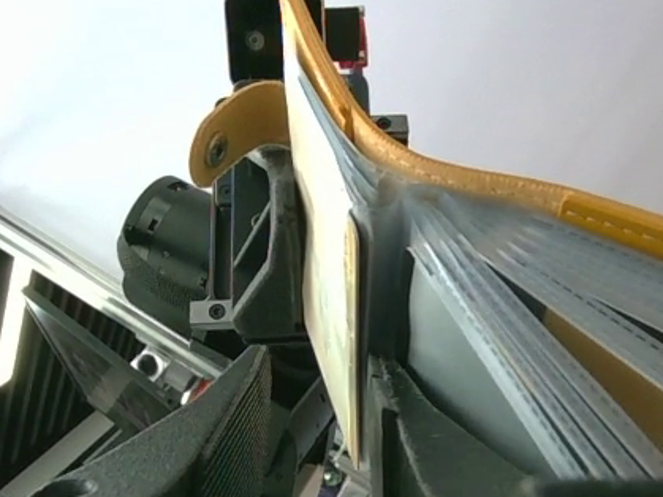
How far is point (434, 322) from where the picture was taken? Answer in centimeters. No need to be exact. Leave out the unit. 12
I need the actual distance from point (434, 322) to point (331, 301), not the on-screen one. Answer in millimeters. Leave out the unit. 42
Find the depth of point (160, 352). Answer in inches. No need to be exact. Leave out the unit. 31
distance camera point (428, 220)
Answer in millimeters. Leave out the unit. 114
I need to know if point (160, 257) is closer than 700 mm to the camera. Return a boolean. true
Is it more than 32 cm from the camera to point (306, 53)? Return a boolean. false
